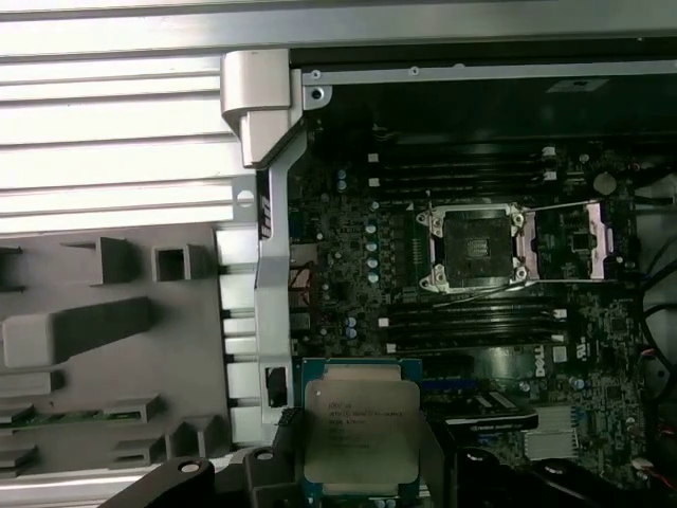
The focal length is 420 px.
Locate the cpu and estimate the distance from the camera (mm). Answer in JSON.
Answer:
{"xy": [361, 438], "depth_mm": 153}

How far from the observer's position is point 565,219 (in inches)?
14.29

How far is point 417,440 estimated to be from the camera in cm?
15.3

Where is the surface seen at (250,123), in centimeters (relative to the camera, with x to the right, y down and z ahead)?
(-4.4, -6.8, 21.0)

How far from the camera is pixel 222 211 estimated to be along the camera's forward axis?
0.38m

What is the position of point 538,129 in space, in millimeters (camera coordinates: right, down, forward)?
(165, -106, 340)

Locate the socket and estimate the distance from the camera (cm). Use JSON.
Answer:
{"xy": [473, 247], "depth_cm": 35.8}

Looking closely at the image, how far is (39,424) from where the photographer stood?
345 millimetres

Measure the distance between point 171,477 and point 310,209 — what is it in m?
0.28

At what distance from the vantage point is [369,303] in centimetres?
35.8

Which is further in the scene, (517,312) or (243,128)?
(517,312)

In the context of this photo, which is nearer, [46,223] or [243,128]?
[243,128]

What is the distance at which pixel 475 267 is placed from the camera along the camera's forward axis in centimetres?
35.8

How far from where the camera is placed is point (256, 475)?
0.326 feet

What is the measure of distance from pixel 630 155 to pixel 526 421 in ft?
0.83

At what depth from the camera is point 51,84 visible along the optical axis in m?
0.38

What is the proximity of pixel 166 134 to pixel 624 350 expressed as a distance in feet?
1.47

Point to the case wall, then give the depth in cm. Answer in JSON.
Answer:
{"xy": [272, 266], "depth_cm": 21.6}

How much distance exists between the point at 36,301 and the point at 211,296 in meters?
0.15

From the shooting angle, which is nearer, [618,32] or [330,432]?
[330,432]
